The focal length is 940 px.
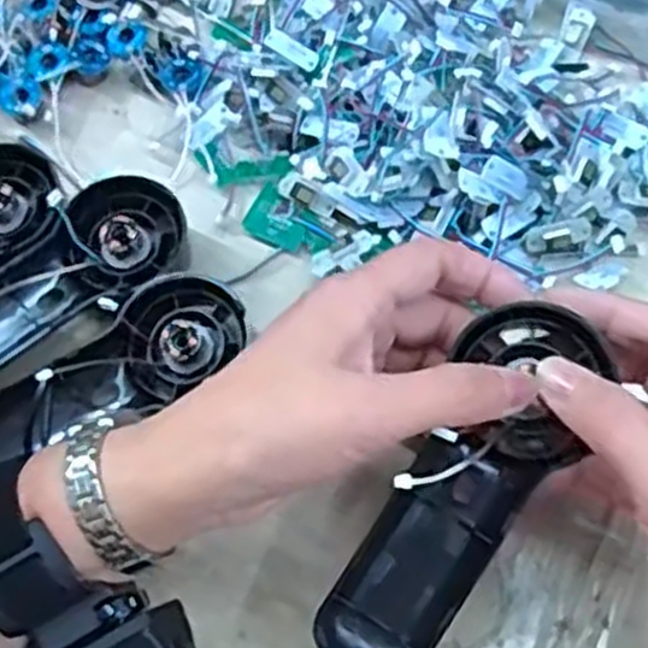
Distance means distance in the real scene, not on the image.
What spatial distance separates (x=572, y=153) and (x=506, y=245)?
0.053 metres

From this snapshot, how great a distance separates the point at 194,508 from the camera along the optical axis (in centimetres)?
32.7

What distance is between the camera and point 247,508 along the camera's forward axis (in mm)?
335

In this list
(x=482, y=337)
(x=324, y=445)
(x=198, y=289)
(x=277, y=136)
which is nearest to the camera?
(x=324, y=445)

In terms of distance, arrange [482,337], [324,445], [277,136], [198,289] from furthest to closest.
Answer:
[277,136], [198,289], [482,337], [324,445]

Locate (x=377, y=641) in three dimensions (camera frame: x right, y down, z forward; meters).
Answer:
(0.019, 0.116, 0.347)

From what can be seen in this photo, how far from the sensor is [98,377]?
42.1 centimetres

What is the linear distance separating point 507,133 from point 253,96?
13.2 cm

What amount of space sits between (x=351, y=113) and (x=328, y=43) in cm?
4.2

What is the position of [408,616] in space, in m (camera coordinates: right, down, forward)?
(0.031, 0.106, 0.347)

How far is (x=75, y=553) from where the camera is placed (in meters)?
0.327

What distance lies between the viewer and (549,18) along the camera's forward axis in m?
0.517

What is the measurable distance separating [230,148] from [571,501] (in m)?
0.240

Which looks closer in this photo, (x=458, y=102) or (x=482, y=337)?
(x=482, y=337)

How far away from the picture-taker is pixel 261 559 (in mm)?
403

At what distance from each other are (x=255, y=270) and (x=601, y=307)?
171mm

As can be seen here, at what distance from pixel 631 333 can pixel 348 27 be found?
231 mm

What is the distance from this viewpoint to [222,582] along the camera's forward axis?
398 mm

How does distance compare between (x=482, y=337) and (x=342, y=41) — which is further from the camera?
(x=342, y=41)

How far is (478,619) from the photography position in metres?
0.392

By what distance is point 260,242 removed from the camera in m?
0.461

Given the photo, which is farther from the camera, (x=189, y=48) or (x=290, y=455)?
(x=189, y=48)

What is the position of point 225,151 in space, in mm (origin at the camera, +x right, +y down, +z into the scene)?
(-51, -90, 484)
